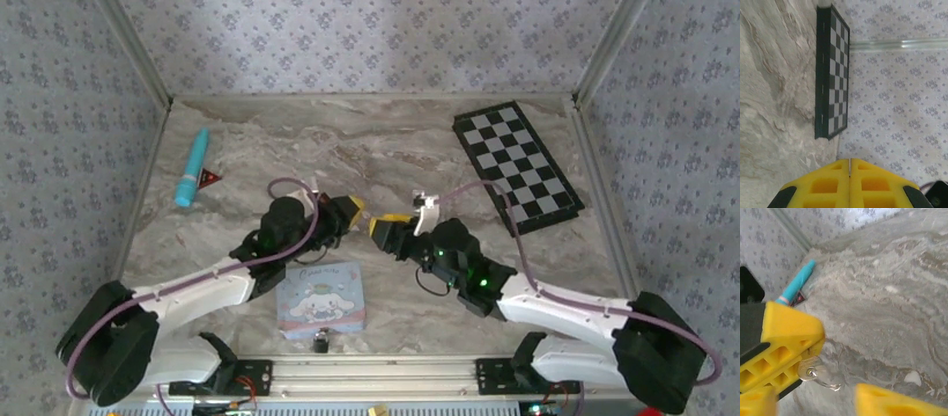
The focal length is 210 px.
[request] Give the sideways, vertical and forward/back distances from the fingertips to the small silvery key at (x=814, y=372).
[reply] Left: 0.1 cm / up: 0.1 cm / forward: 1.3 cm.
